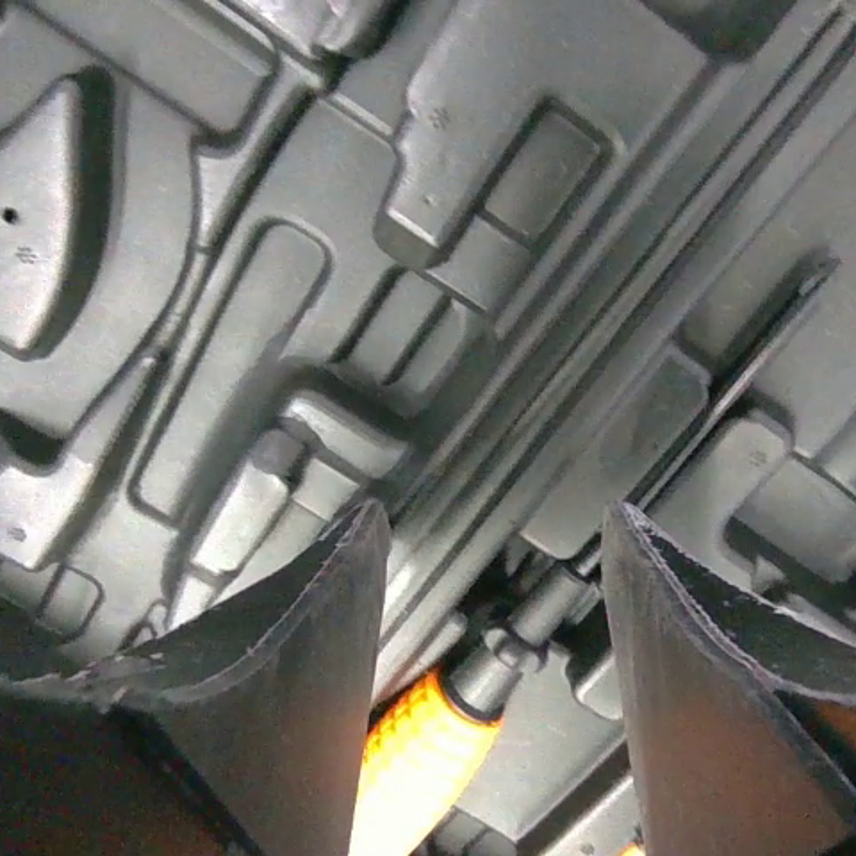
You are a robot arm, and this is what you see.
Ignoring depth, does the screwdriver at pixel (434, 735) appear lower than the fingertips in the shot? yes
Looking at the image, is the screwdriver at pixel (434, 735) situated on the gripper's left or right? left
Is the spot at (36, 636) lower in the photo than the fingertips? yes
